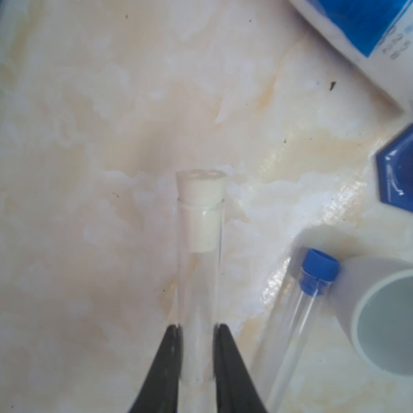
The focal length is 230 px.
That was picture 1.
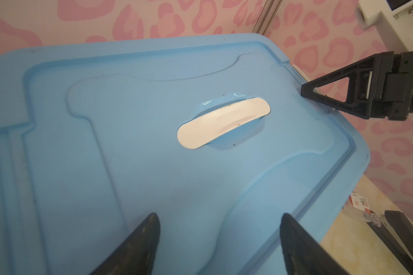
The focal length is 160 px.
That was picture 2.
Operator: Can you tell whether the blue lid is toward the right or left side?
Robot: Left
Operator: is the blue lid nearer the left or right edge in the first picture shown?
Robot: Right
